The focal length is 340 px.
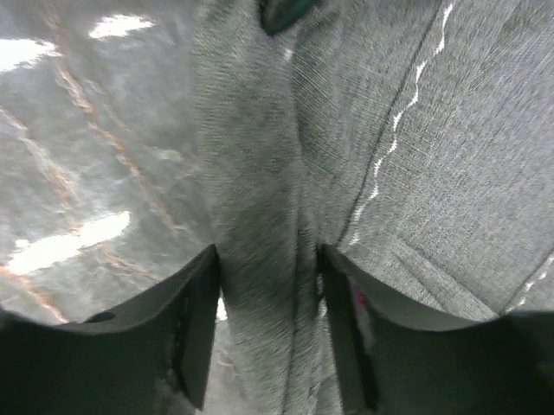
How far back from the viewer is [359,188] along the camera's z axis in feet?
0.523

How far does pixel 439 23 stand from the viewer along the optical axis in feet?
0.500

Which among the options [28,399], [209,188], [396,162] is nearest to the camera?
[28,399]

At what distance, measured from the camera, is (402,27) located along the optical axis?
14.9cm

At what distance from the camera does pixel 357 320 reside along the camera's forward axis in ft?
0.282

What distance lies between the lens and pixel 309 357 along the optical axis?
0.146m

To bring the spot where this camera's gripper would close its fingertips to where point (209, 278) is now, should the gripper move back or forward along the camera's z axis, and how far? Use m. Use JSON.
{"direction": "back", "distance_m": 0.030}

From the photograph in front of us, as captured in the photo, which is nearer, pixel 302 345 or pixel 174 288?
pixel 174 288

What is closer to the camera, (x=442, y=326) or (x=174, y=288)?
(x=442, y=326)

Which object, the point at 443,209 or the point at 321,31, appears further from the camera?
the point at 443,209

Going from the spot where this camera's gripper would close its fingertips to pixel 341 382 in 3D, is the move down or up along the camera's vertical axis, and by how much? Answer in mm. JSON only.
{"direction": "down", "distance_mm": 35}

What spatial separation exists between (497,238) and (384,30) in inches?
5.69

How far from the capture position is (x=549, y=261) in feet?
0.751

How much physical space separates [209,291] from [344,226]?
0.074m

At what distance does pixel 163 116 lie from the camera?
132 mm

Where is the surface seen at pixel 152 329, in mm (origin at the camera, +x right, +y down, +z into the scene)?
(-24, 24, 66)

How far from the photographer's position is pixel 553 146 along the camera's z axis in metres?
0.197

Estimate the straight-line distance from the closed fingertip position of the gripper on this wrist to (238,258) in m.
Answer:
0.025

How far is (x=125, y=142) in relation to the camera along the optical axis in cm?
13.1

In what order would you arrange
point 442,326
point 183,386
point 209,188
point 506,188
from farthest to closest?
point 506,188, point 209,188, point 183,386, point 442,326

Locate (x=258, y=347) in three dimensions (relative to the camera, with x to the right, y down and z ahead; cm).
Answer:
(-0.7, 5.7, 13.7)

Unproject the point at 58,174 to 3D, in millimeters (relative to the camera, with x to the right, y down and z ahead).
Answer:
(-82, -13, 127)

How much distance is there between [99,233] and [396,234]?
144 mm

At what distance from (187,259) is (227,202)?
4.6 cm

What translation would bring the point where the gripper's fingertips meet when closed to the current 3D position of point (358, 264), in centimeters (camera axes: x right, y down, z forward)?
(4.5, 0.8, 2.4)

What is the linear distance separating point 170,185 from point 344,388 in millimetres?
99

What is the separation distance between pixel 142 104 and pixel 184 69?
2.1cm
